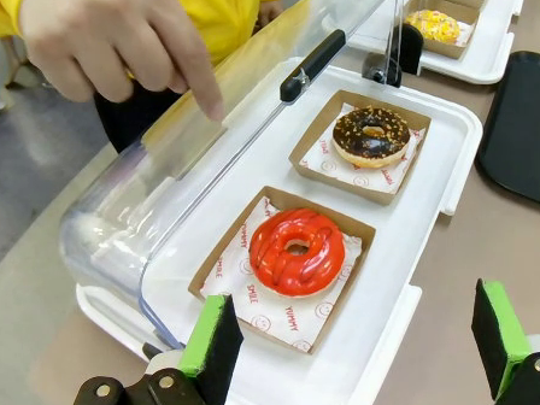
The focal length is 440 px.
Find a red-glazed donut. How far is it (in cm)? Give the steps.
Pixel: (288, 274)
Opposite edges: (250, 252), (344, 252)
Apparent size = 344 − 250 = 94 px
Real size ≈ 8.9 cm
Distance = focal length × real size / apparent size = 440 × 8.9 / 94 = 41.7 cm
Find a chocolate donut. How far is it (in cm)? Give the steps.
Pixel: (371, 136)
Opposite edges: (333, 136), (409, 136)
Apparent size = 409 − 333 = 76 px
Real size ≈ 9.2 cm
Distance = focal length × real size / apparent size = 440 × 9.2 / 76 = 53.3 cm
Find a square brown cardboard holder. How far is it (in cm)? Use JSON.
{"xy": [416, 121], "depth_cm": 55.3}
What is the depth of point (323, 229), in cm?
41.8
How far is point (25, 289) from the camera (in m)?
1.344
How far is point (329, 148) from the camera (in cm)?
53.8
